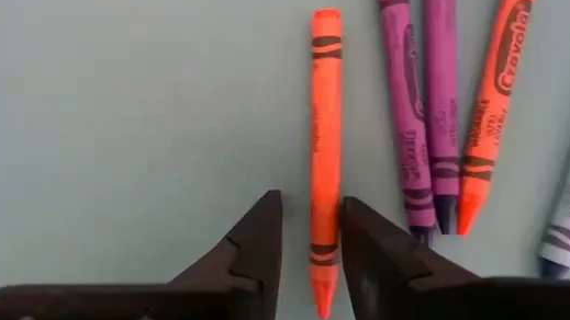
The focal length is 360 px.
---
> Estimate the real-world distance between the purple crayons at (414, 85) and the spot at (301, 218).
Roughly 49 millimetres in a straight line.
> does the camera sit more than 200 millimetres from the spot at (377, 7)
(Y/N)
N
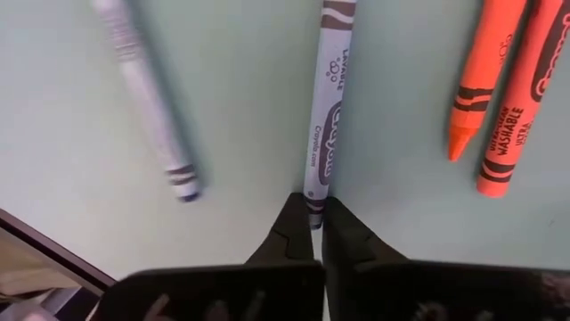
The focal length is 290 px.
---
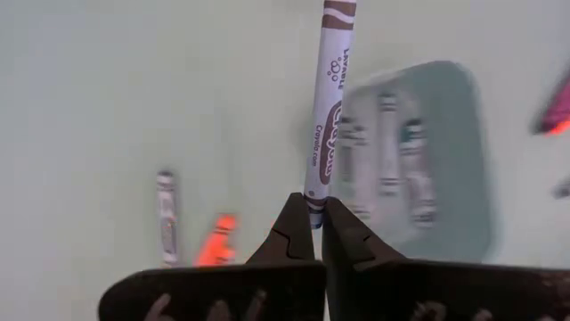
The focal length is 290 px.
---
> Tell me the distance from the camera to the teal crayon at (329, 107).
Its depth is about 79 millimetres.
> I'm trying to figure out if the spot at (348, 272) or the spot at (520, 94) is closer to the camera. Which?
Going with the spot at (348, 272).
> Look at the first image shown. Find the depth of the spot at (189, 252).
The camera is 103 millimetres from the spot at (189, 252).
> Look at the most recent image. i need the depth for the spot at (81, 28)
Roughly 179 millimetres.
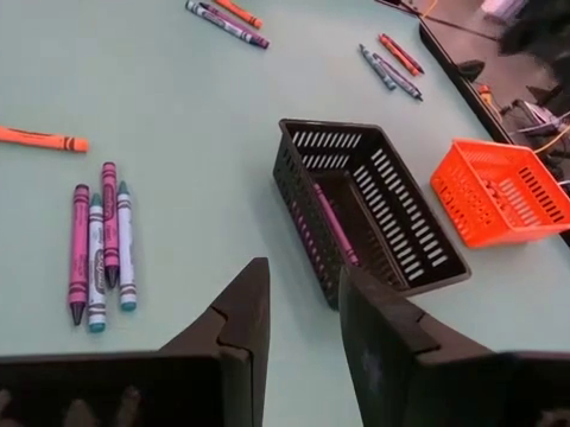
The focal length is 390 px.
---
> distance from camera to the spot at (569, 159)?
2914 millimetres from the camera.
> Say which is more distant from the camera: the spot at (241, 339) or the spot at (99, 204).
The more distant is the spot at (99, 204).
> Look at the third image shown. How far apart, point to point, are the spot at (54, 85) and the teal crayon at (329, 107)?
Roughly 191 millimetres.
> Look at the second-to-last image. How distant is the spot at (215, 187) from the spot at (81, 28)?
Roughly 131 millimetres.
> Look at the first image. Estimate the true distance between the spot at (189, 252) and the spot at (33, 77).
~68 millimetres
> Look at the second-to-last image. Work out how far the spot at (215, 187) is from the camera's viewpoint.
Estimated at 200 millimetres.
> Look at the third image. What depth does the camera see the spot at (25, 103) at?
177 millimetres, roughly.
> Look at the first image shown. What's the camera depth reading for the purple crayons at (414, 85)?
98 millimetres.
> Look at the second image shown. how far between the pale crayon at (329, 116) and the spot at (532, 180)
71 millimetres
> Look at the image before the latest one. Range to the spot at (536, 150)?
Roughly 239 millimetres from the viewpoint.
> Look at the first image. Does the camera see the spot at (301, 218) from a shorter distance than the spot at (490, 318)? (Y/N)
N
